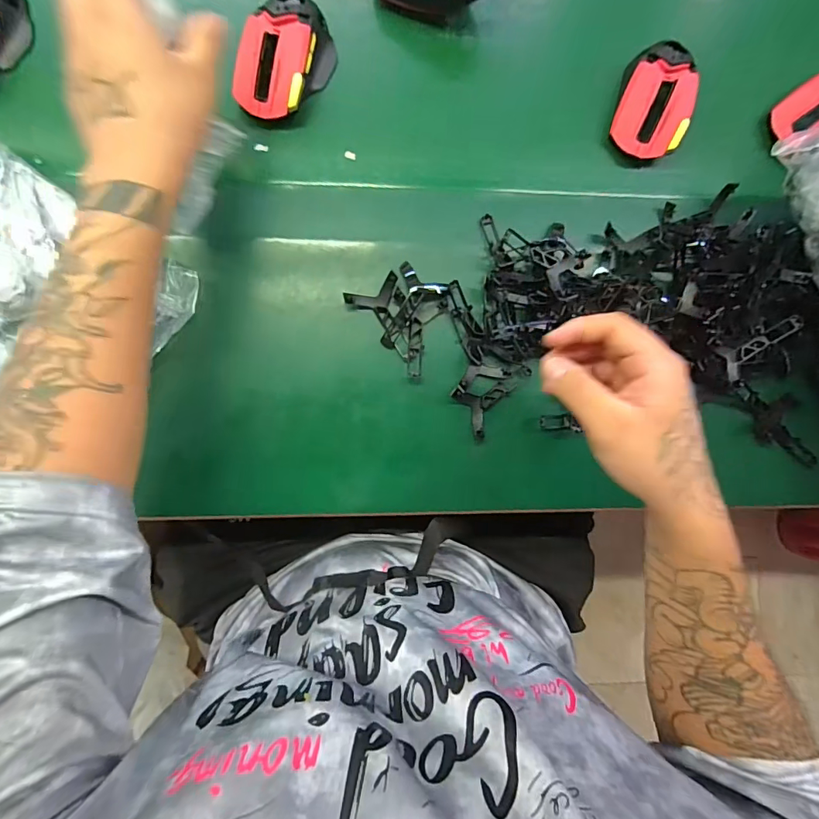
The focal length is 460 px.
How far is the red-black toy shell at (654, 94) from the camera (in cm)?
42.9
